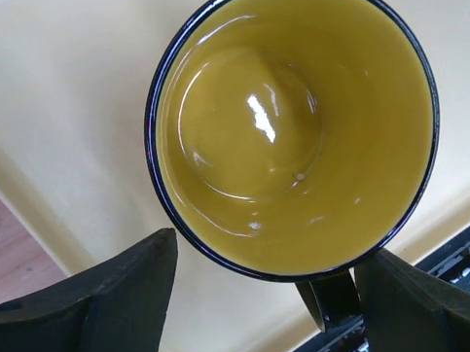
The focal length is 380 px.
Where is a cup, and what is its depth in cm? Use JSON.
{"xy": [293, 109], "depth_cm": 18.4}
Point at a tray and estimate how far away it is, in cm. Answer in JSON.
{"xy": [57, 41], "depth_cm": 16.0}
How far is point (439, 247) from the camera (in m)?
0.241
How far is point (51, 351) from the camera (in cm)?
6.6
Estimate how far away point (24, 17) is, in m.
0.155
